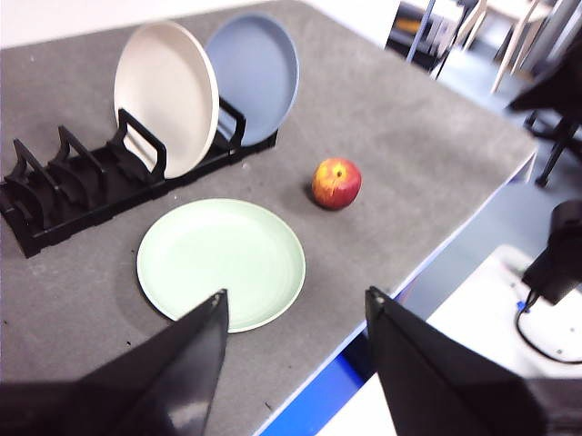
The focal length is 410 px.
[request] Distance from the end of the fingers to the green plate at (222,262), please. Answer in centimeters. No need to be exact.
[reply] 40 centimeters
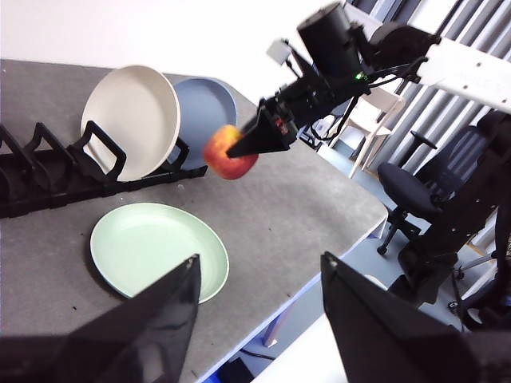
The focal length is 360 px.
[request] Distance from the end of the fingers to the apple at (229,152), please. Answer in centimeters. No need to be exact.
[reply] 37 centimeters
